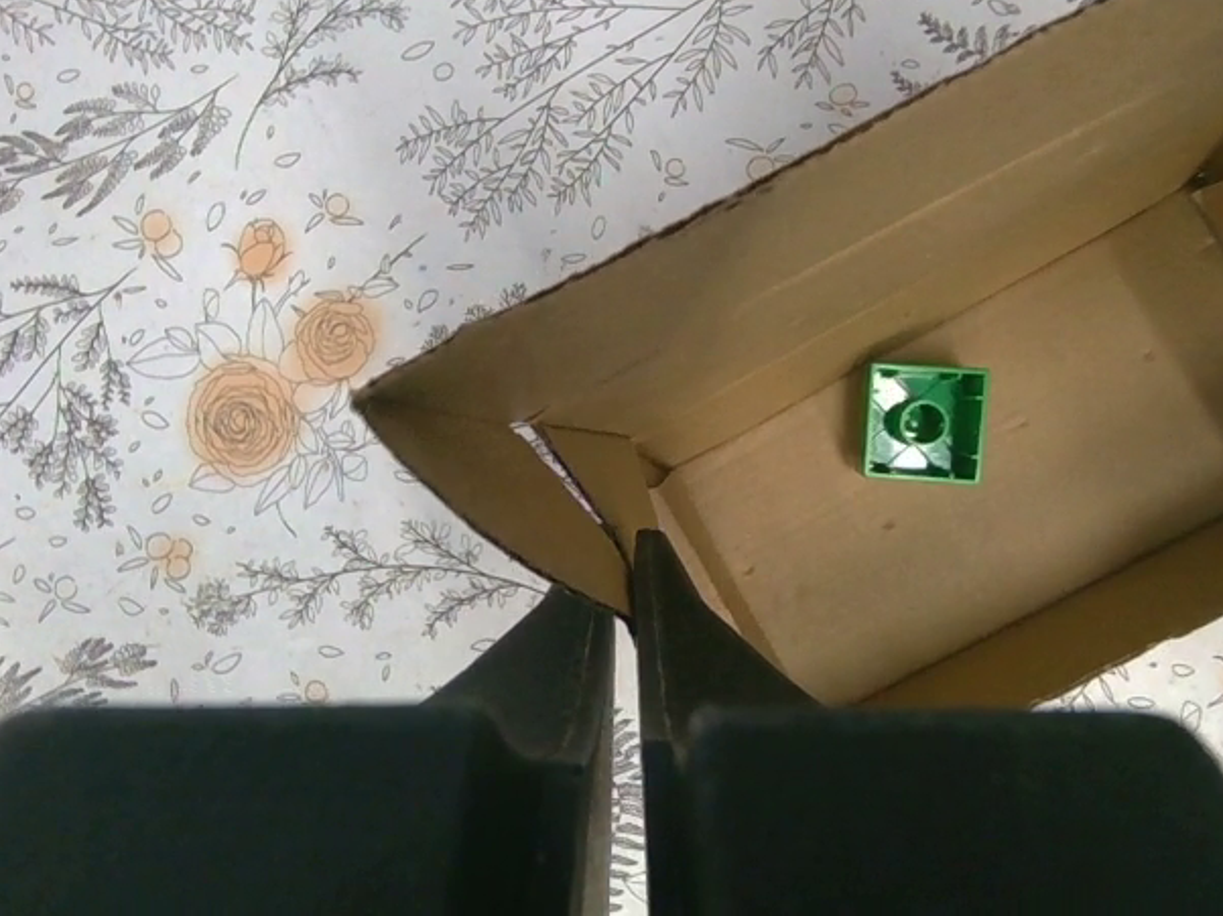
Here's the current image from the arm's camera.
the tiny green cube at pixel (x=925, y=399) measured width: 3 cm
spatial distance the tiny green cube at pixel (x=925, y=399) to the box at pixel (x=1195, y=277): 9 cm
